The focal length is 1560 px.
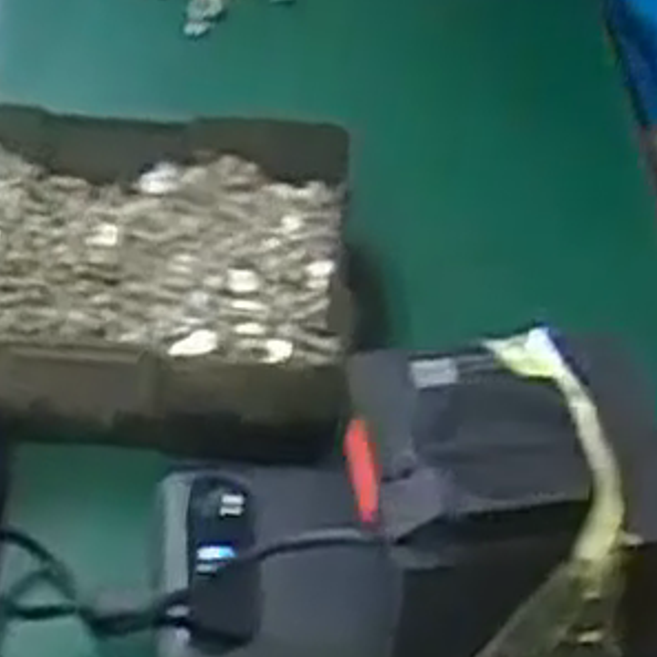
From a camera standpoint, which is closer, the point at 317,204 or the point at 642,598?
the point at 642,598

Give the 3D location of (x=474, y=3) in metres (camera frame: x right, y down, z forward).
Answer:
(0.065, -0.145, 0.695)

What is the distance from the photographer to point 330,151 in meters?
0.536

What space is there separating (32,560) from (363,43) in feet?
1.086

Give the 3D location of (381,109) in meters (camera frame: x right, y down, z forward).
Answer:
(0.024, -0.099, 0.703)

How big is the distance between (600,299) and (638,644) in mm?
341

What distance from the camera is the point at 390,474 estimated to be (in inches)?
15.47

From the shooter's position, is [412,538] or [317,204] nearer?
[412,538]

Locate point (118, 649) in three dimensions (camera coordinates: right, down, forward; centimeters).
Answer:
(-5.9, 9.1, 44.0)

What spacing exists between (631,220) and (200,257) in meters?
0.288

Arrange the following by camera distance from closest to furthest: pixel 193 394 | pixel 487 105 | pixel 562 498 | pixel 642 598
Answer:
1. pixel 562 498
2. pixel 642 598
3. pixel 193 394
4. pixel 487 105

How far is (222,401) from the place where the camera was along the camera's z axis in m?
0.466

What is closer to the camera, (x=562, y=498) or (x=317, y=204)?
(x=562, y=498)

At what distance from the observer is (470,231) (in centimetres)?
72.6

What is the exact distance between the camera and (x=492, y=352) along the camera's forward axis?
421mm

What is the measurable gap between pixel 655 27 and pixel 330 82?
146 mm

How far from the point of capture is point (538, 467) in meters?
0.378

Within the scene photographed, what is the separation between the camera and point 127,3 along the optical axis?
64.3cm

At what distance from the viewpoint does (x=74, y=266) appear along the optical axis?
1.698 ft

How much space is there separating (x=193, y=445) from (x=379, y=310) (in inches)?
3.86

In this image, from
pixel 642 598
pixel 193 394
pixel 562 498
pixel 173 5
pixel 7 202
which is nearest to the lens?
pixel 562 498

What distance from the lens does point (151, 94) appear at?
678mm
